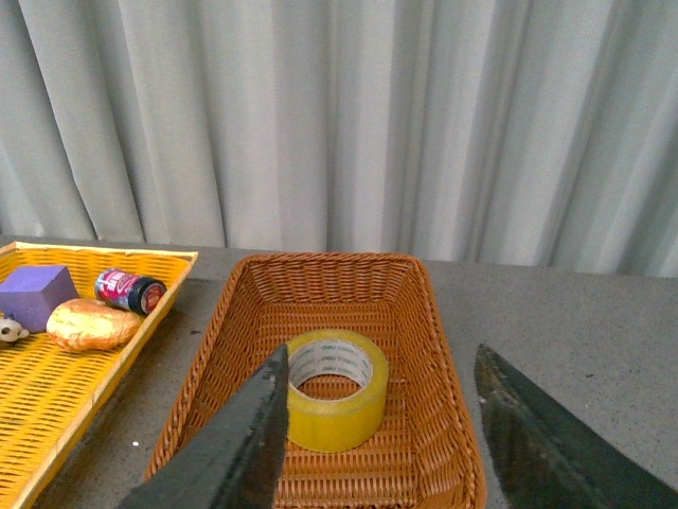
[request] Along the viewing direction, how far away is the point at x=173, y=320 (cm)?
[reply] 54.8
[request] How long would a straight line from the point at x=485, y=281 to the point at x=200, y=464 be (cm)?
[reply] 62.9
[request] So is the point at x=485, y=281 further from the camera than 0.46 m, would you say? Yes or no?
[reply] yes
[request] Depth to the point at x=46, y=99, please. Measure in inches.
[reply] 23.9
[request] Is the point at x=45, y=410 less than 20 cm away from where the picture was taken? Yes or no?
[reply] no
